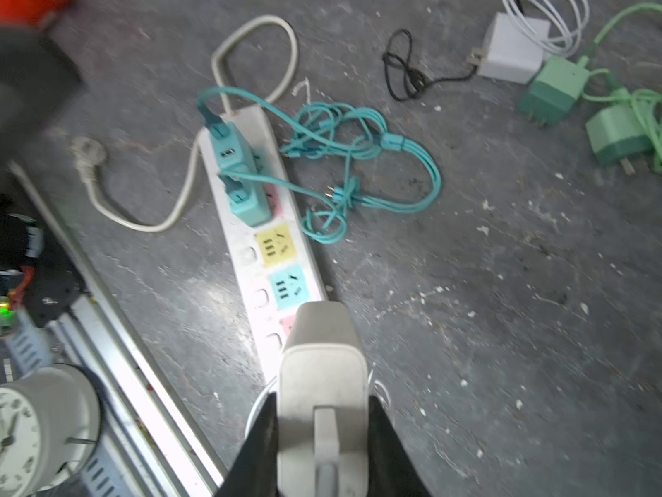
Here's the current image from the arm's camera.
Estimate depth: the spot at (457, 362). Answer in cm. About 27.3 cm
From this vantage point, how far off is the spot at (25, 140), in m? About 0.080 m
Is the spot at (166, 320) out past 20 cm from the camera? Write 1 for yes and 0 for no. 1
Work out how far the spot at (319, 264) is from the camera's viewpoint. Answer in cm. About 30.1 cm
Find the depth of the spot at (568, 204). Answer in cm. About 27.9 cm
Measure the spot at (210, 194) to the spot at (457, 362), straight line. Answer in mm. About 316 mm
